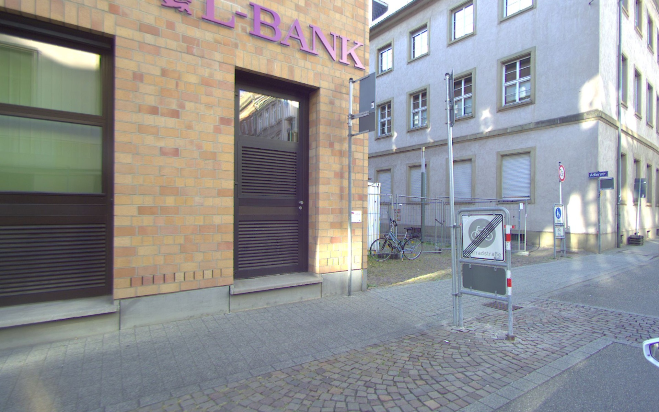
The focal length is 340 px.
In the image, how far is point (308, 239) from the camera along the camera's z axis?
6.10 meters

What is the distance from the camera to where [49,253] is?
162 inches

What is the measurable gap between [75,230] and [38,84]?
1798 mm

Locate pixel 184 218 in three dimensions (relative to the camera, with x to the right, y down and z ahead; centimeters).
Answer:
(-203, 13, 465)

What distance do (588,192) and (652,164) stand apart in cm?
1208

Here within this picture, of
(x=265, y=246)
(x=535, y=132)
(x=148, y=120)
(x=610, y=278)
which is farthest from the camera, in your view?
(x=535, y=132)

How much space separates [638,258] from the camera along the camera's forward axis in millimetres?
11275

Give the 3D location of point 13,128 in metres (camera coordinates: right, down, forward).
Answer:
(-3.85, -0.92, 4.08)

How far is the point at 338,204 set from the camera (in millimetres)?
6179

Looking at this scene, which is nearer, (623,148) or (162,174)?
(162,174)

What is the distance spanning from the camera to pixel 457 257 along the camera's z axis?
15.5 ft

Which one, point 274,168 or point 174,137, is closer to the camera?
point 174,137

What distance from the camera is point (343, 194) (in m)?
6.19

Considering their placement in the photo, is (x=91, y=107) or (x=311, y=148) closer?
(x=91, y=107)

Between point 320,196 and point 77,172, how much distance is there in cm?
346

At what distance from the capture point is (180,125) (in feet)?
15.0

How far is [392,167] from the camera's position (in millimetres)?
21445

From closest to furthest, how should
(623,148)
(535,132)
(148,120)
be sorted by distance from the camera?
(148,120) → (535,132) → (623,148)

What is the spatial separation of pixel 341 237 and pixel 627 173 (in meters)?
17.6

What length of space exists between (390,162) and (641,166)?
13.5 m

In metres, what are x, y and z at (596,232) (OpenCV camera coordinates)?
(10.33, 0.92, 13.20)

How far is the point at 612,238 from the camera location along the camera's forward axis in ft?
47.9

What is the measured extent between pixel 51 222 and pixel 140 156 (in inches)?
49.7
